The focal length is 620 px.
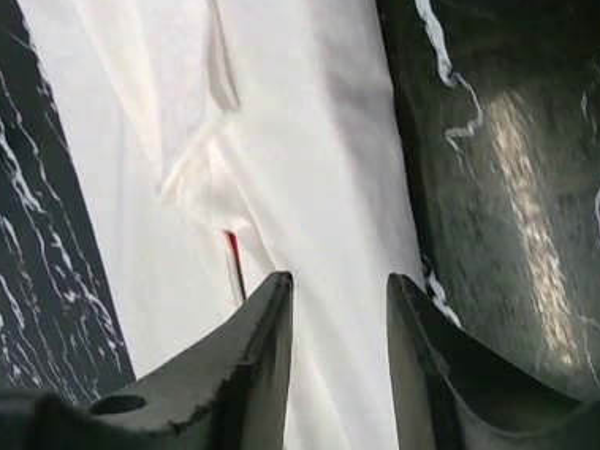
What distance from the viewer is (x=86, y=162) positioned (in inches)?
15.70

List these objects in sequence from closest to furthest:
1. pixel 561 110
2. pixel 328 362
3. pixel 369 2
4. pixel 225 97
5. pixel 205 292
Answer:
pixel 561 110 → pixel 369 2 → pixel 225 97 → pixel 328 362 → pixel 205 292

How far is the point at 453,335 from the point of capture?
0.102m

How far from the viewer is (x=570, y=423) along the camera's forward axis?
0.039 metres

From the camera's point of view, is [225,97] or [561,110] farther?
[225,97]

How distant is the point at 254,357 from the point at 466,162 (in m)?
0.162

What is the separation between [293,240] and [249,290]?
2.10 inches

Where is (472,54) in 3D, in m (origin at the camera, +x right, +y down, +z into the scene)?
(0.062, -0.061, 0.216)

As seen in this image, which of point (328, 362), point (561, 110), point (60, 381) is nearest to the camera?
point (561, 110)

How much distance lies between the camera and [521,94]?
21.0 centimetres

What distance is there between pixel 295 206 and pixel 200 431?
0.217 meters

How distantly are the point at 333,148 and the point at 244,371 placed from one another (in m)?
0.178

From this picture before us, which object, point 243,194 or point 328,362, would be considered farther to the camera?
point 328,362

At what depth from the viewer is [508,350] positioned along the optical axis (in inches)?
9.96

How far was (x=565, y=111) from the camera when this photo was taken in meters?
0.202

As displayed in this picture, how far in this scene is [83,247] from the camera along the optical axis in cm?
44.6

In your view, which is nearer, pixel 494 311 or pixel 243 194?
pixel 494 311

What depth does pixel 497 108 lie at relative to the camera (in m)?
0.217

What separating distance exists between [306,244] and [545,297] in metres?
0.106

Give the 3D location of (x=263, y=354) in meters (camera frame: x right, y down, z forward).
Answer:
(-0.006, 0.020, 0.098)

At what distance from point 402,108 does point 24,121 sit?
29.6 centimetres

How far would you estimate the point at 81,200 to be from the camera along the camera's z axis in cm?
42.2

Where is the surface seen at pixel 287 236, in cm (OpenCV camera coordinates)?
(-0.5, 0.5, 28.8)
